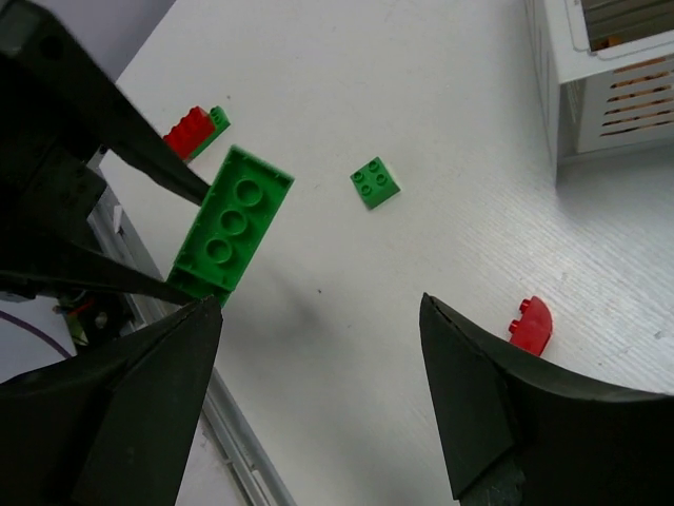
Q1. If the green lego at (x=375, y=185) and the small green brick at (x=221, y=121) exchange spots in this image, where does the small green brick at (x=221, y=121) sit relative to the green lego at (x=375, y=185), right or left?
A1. Right.

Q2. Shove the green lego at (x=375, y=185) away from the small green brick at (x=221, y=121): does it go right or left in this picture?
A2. Right.

